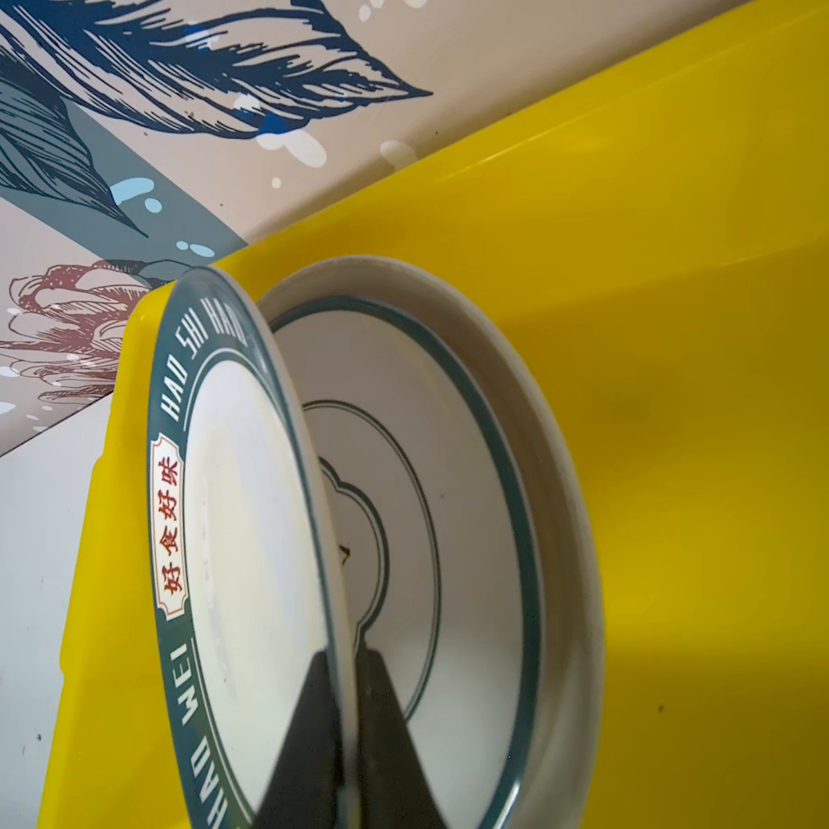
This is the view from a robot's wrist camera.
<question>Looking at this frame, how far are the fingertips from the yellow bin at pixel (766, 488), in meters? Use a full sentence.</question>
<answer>The yellow bin at pixel (766, 488) is located 0.16 m from the end effector's fingertips.</answer>
